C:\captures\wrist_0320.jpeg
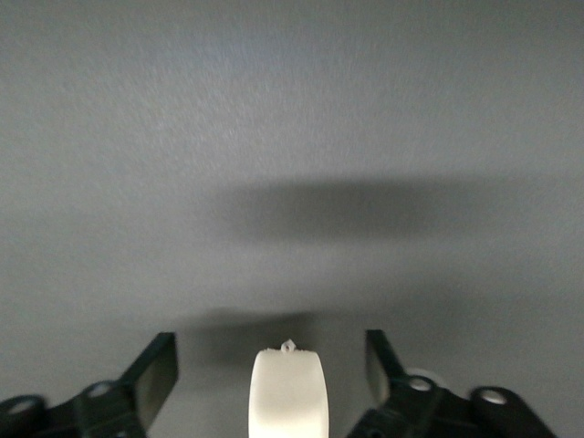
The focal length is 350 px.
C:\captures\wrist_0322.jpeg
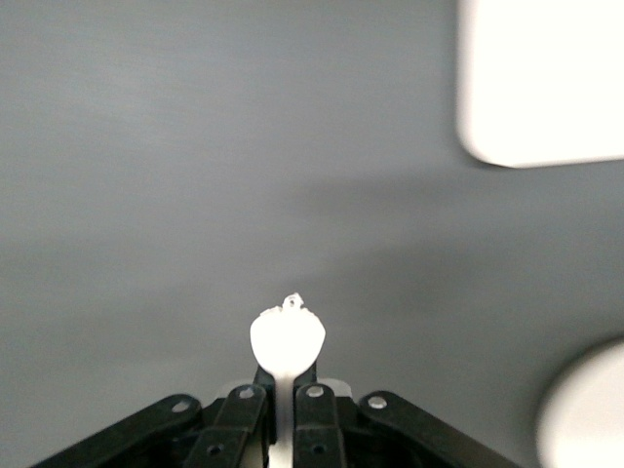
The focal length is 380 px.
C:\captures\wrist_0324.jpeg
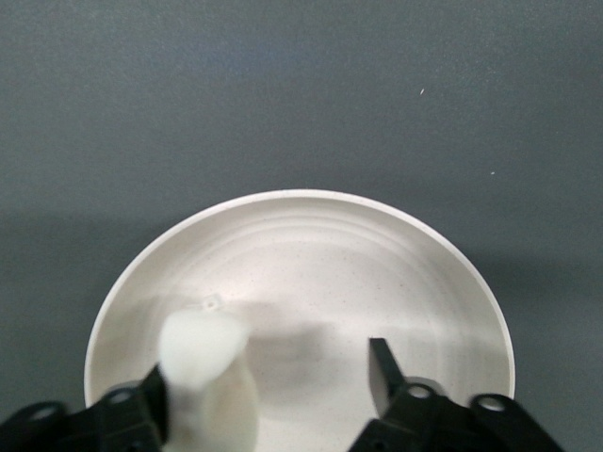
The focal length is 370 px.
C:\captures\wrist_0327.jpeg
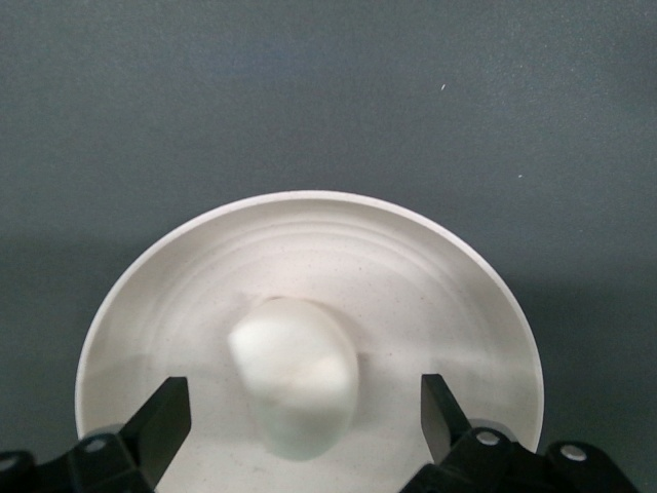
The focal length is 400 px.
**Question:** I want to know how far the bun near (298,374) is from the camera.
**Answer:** approximately 7.2 inches

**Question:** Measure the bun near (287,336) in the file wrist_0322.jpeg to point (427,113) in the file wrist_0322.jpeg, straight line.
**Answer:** approximately 8.4 inches

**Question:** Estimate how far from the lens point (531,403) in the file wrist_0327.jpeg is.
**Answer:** approximately 6.9 inches

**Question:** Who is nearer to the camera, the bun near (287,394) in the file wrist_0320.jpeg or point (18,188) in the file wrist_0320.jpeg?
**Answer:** the bun near (287,394) in the file wrist_0320.jpeg

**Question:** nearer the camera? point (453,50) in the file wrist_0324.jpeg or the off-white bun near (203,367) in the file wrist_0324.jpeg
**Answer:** the off-white bun near (203,367) in the file wrist_0324.jpeg

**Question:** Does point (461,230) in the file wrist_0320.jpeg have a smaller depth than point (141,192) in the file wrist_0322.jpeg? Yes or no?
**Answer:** yes

